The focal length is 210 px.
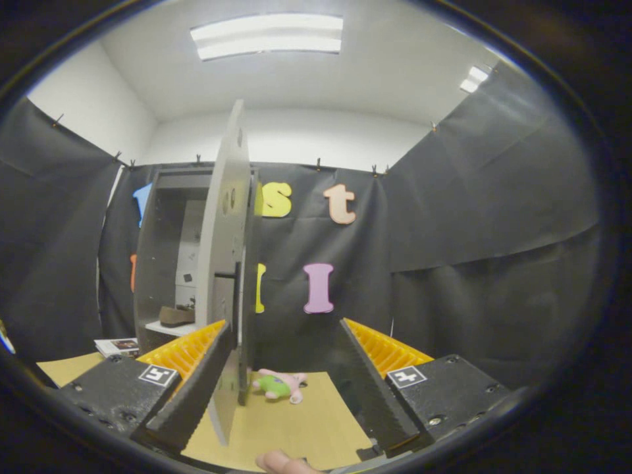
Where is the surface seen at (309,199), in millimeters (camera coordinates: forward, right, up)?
(1197, -36, 248)

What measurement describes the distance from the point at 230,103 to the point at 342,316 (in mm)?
2405

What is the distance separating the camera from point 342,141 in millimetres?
1800

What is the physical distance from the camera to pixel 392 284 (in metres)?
1.09

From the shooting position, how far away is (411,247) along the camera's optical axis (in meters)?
1.00

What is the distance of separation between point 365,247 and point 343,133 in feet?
4.59

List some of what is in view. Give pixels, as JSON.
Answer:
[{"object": "counter", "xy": [291, 428]}]

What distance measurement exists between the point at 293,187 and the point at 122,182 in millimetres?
1170

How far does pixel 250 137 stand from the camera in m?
1.68

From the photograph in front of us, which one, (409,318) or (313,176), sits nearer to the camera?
(409,318)

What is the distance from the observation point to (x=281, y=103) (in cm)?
180.3

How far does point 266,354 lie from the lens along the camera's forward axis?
37.43 inches

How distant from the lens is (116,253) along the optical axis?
32.09 inches

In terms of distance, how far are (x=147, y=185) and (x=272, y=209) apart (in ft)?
2.74

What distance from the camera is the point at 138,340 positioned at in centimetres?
43.3

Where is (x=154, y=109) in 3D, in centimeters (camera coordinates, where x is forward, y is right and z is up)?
(134.6, -166.4, 164.2)

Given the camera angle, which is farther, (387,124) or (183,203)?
(387,124)

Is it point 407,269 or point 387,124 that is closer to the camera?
point 407,269
